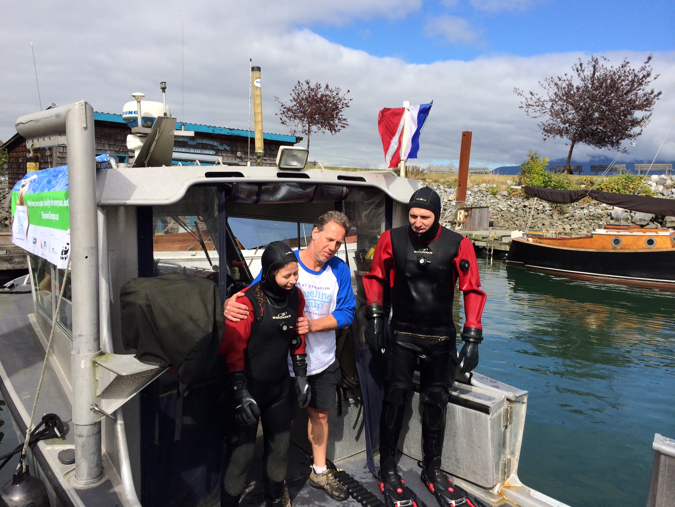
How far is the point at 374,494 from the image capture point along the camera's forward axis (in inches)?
123

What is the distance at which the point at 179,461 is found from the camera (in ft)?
9.01

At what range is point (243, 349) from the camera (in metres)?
2.52

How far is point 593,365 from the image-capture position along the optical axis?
31.0ft

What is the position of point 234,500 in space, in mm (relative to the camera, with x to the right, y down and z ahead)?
(-548, 1310, 2639)

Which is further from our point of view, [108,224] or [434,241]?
[434,241]

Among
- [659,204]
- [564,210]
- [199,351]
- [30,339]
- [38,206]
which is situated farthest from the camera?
[564,210]

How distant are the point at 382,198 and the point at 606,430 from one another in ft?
16.6

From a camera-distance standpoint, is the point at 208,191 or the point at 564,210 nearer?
the point at 208,191

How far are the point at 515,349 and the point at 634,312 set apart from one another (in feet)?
20.3

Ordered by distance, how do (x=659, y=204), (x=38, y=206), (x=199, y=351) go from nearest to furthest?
1. (x=199, y=351)
2. (x=38, y=206)
3. (x=659, y=204)

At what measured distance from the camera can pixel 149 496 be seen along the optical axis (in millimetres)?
2627

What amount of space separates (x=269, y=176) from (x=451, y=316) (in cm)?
143

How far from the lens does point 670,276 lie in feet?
56.6

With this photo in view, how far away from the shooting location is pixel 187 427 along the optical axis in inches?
108

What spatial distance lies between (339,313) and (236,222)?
8.98 ft

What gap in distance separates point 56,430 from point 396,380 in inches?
80.5

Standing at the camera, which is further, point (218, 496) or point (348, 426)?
point (348, 426)

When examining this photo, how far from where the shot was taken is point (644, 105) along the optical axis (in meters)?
28.4

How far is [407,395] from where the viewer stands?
3.18 meters

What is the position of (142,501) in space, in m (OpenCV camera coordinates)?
(-1.02, 1.30, 2.60)

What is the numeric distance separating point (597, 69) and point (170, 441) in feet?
109

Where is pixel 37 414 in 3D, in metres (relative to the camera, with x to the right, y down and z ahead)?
(-2.00, 1.07, 3.31)
